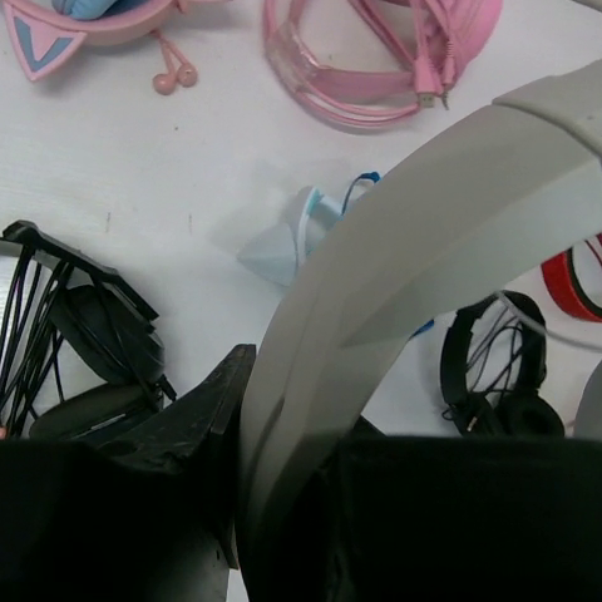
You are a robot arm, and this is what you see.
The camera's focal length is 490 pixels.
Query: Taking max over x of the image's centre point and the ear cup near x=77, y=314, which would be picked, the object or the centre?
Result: the centre
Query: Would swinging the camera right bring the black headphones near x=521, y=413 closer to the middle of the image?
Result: yes
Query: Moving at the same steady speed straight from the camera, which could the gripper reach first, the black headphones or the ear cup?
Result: the ear cup
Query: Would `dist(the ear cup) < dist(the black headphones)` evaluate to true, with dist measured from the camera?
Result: yes
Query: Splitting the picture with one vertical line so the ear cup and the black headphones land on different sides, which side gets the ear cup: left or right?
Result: left
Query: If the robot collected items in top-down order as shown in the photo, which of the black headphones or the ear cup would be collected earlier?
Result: the ear cup
